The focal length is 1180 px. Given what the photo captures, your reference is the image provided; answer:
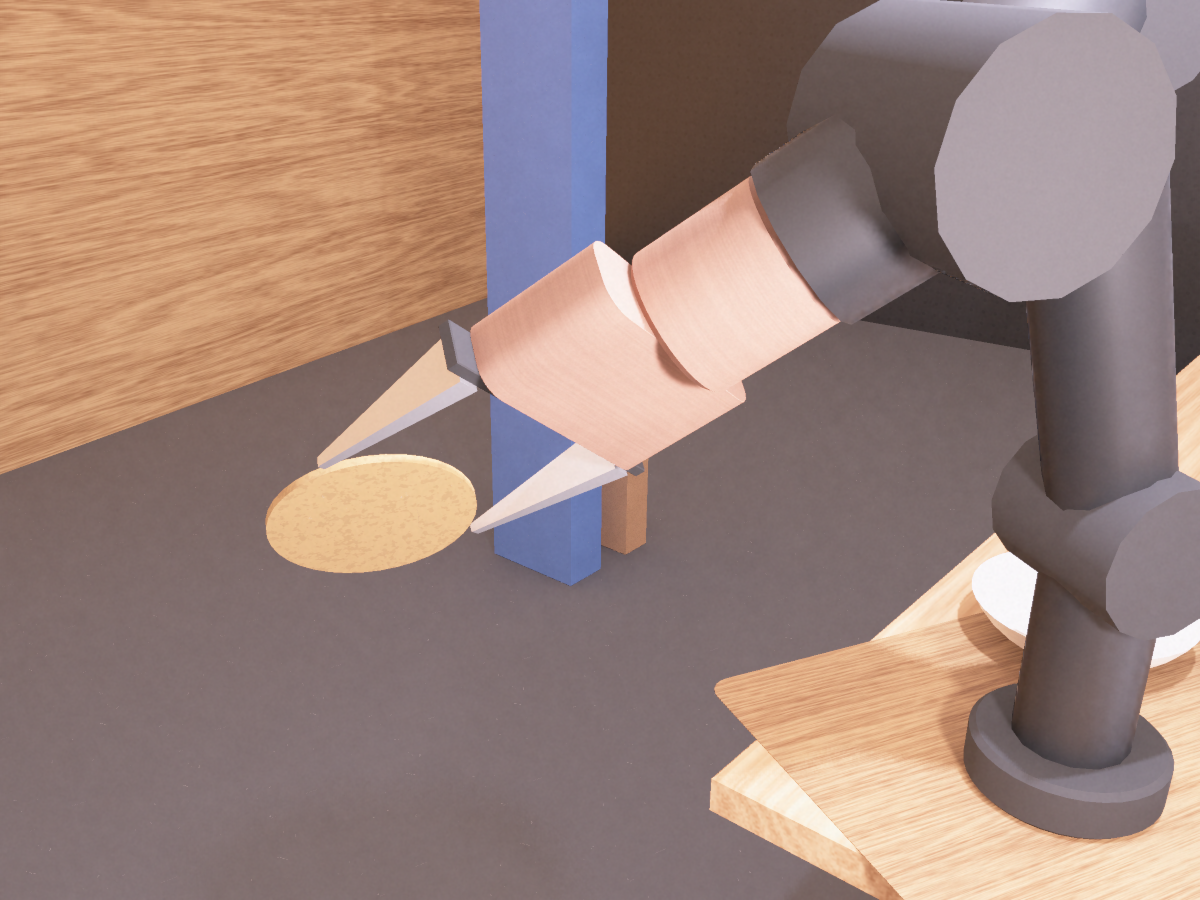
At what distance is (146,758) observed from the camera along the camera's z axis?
1909mm

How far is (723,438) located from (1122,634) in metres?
2.505

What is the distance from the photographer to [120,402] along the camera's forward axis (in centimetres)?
316.8

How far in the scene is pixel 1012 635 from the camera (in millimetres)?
869

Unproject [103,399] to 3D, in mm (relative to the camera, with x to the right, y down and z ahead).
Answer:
(-1315, -134, 3121)

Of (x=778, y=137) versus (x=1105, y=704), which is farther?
(x=778, y=137)

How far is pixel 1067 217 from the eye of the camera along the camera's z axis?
395 millimetres

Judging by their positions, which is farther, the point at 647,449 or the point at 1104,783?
the point at 1104,783

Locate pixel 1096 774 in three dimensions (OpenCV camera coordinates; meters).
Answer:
(0.302, 0.197, 0.717)

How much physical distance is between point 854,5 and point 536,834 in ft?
10.082

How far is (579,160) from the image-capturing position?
2.110 m

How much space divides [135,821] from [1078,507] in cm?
156.3

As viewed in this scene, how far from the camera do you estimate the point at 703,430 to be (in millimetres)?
3236

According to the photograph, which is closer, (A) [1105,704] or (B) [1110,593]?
(B) [1110,593]

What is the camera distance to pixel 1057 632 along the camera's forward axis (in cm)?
70.1

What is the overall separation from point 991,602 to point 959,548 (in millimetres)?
1748

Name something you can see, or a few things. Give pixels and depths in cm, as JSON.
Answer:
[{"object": "coaster", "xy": [370, 513], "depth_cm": 54.2}]

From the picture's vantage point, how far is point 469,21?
13.153 feet
